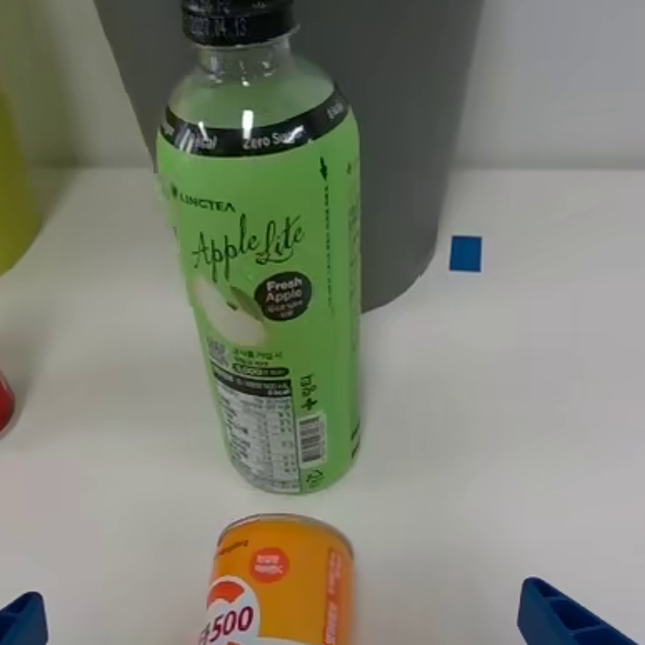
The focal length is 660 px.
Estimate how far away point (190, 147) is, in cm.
18.1
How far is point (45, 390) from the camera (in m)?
0.355
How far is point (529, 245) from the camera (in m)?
0.402
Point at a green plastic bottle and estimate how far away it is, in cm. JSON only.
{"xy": [262, 212], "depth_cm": 18.5}
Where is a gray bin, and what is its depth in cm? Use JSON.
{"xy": [404, 62], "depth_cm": 26.8}
